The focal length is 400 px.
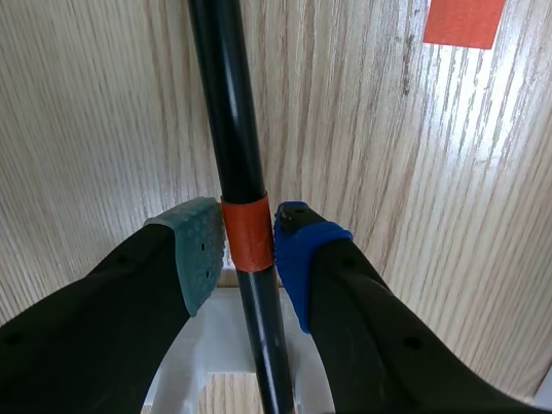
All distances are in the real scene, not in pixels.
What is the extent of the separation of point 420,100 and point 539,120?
0.04 m

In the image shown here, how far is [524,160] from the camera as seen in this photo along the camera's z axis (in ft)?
0.42

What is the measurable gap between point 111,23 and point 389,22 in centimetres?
7.4

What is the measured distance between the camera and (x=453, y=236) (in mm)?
144

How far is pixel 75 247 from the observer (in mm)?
145

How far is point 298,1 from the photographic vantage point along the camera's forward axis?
103 millimetres

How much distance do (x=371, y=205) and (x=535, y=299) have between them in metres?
0.09

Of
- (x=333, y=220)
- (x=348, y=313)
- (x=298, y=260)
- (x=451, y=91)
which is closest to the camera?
(x=348, y=313)

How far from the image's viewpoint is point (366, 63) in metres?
0.11

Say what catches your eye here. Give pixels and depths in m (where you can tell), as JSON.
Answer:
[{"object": "black charging rod", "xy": [220, 93], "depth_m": 0.091}, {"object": "orange-red band", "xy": [246, 234]}]

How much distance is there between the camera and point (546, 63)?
111 mm

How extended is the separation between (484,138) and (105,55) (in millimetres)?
115

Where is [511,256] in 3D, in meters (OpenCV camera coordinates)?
(0.089, 0.019, 0.149)

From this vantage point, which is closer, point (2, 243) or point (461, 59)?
point (461, 59)

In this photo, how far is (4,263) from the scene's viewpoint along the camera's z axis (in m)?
0.15

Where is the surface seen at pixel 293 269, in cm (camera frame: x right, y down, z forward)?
(0.4, 1.5, 9.9)

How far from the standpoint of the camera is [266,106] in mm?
118

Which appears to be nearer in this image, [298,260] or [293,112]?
[298,260]
